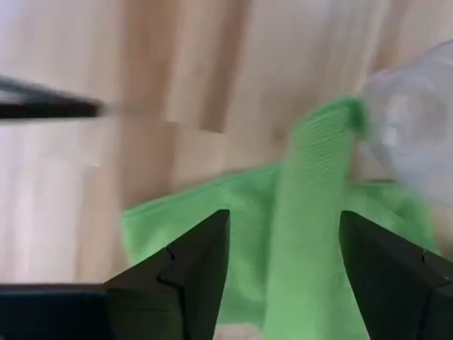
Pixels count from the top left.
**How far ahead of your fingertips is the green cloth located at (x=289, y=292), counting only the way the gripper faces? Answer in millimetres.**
72 millimetres in the pointing direction.

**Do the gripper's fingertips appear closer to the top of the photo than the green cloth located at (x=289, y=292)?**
Yes.

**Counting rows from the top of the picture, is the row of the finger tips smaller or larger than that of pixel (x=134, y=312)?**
The row number is smaller for the finger tips.

